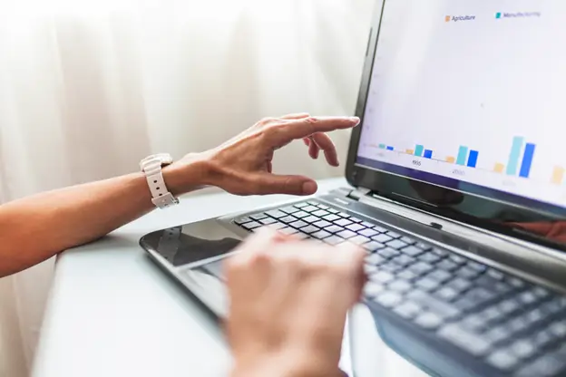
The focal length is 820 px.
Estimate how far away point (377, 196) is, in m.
0.876
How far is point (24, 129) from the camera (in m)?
0.932
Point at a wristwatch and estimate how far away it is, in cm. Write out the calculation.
Pixel: (158, 179)
Opposite edges: (152, 155), (164, 207)
Size in the image = √((164 − 152)² + (207 − 155)²) = 53 px
Physical size ≈ 5.4 cm
Depth = focal length × physical size ÷ size in the image = 820 × 5.4 ÷ 53 = 83.5 cm
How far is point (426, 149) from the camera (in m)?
0.822
